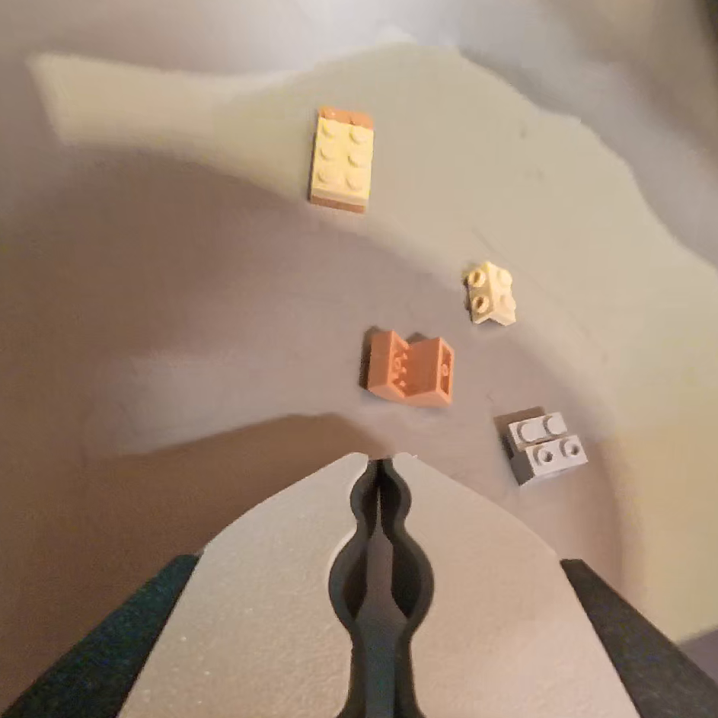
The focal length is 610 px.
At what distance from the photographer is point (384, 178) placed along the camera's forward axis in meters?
0.199

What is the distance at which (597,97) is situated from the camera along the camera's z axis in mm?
233

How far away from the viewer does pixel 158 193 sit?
0.181 m

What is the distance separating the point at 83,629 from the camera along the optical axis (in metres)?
0.124

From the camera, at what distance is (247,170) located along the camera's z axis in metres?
0.190

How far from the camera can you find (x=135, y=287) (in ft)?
0.545

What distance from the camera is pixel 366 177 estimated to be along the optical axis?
190 mm

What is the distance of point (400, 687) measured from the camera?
67mm

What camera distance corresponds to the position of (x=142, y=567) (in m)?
0.132
